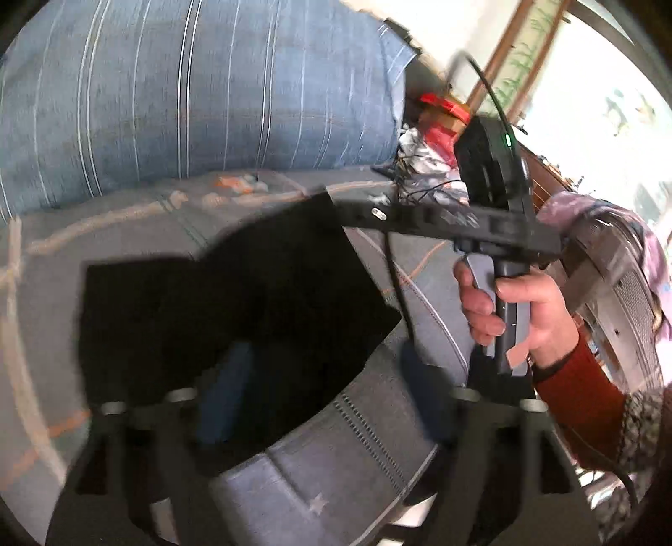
Operator: What's the distance from my viewpoint to the surface at (442, 363)?
Robot: 269 millimetres
Operator: At which pixel can you see the large blue plaid pillow, and how far away, in millimetres?
Robot: (189, 93), 269 millimetres
